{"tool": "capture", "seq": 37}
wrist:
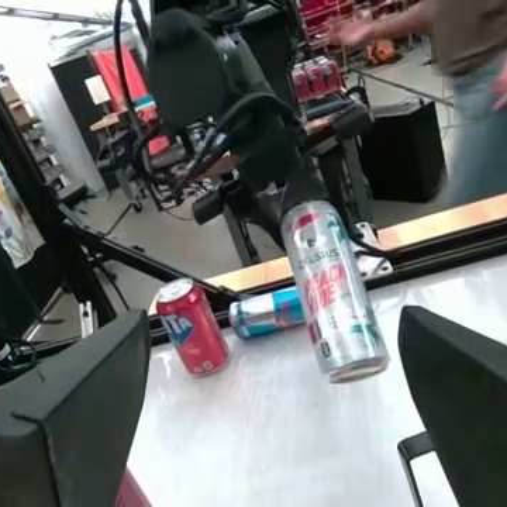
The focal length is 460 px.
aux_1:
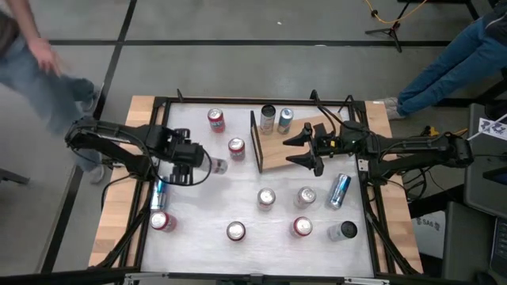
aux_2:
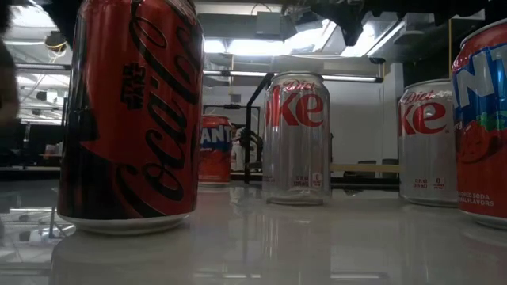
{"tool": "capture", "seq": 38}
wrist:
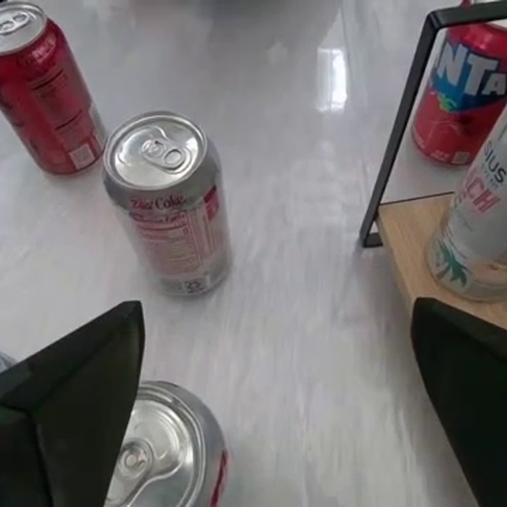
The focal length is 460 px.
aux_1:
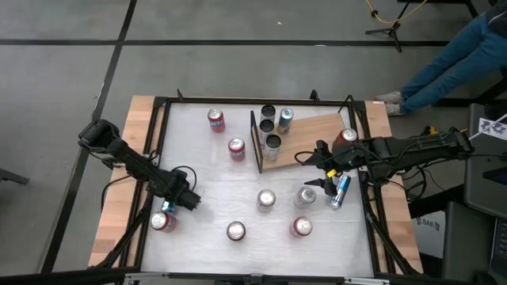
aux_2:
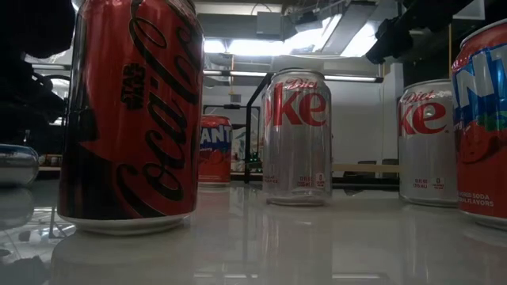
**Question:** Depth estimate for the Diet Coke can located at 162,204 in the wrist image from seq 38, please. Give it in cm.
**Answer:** ~23.1cm

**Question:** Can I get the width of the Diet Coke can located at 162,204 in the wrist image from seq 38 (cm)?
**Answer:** ~5.3cm

